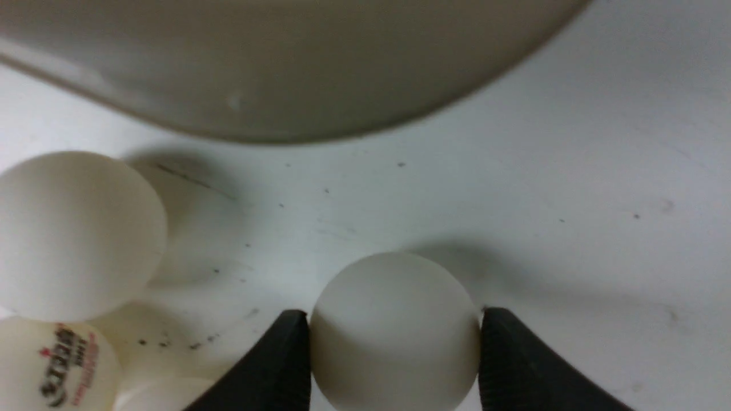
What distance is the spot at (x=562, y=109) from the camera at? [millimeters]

Roughly 131 mm.

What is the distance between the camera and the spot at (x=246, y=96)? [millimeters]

Maybe 134 mm.

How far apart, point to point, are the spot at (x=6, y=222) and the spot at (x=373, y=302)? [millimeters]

About 75 mm.

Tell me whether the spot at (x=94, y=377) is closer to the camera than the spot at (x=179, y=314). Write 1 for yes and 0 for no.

1

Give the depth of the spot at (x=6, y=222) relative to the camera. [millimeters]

That's 104 mm.

